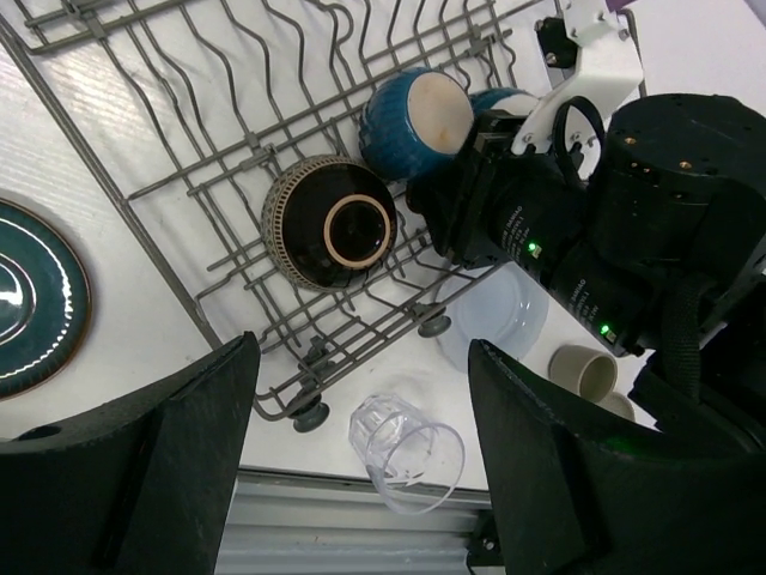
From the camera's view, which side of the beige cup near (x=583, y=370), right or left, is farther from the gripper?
right
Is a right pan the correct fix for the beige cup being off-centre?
yes
